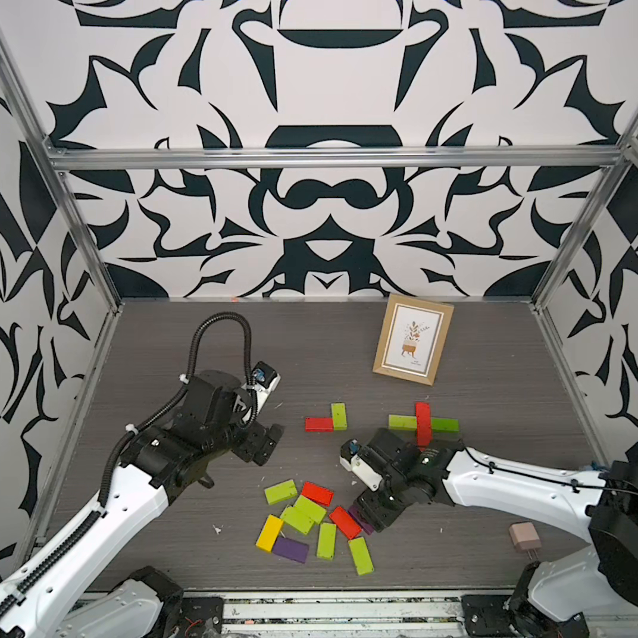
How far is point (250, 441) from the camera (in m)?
0.685
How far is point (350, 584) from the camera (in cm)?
80.1
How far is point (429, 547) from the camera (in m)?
0.835
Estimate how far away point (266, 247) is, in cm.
114.1
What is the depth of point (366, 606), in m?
0.780
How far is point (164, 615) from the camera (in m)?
0.653
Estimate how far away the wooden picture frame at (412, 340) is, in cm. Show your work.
Real size ≈ 18.8 cm
Edge pixels: (404, 379), (421, 300)
Size in the image = √((421 - 404)² + (379 - 300)²) = 81 px
Focal length ≈ 450 px
Depth = focal length · real size / size in the image = 450 · 18.8 / 81 = 104.4 cm
